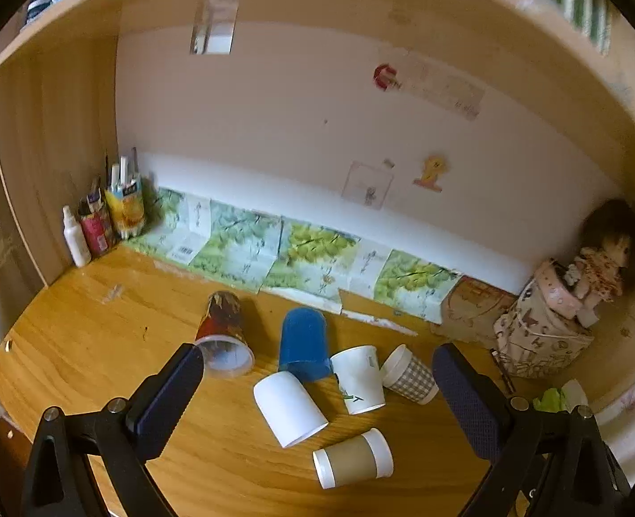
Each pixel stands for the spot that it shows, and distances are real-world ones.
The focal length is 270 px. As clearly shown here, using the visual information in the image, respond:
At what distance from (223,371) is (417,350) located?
1.105ft

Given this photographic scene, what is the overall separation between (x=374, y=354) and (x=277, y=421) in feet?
0.534

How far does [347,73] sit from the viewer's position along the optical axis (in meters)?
0.334

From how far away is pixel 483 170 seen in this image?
371 millimetres

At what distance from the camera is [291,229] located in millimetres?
522

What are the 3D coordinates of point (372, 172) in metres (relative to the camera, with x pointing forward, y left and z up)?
(0.424, -0.088, 0.140)

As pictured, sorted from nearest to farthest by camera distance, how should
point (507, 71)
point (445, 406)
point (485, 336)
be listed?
point (507, 71)
point (445, 406)
point (485, 336)

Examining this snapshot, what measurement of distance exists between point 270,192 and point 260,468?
1.447 ft

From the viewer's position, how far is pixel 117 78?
365 millimetres

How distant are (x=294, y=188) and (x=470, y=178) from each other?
302mm

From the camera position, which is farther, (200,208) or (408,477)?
(200,208)

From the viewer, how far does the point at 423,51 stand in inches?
11.22

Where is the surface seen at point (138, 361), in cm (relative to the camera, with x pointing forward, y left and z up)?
(32.8, 27.1, -15.4)

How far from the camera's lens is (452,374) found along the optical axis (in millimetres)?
86

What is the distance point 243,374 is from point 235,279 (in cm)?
19.8

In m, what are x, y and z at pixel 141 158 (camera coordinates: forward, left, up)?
(0.482, 0.383, 0.222)

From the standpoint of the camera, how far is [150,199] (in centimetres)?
54.2

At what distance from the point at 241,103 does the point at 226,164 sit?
4.70 inches

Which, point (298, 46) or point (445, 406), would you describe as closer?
point (298, 46)

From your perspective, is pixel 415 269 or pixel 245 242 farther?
pixel 245 242

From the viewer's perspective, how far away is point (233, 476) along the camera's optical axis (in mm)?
247

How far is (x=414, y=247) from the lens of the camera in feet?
1.601

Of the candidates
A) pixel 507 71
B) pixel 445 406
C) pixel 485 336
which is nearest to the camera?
pixel 507 71
